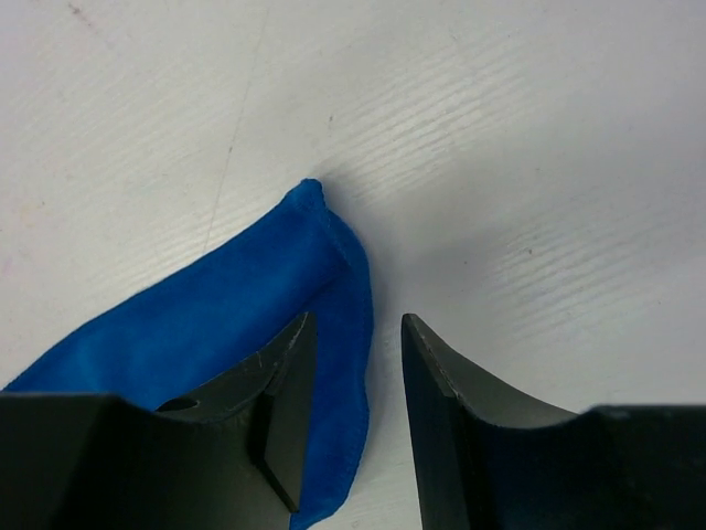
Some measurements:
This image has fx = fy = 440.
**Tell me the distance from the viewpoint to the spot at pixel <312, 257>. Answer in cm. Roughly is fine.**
The spot at pixel <312, 257> sits about 18cm away.

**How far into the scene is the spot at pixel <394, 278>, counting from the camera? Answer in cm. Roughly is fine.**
The camera is 19cm from the spot at pixel <394, 278>.

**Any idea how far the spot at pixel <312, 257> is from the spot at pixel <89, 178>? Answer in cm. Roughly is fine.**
They're about 12cm apart.

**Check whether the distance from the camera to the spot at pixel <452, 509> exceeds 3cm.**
Yep

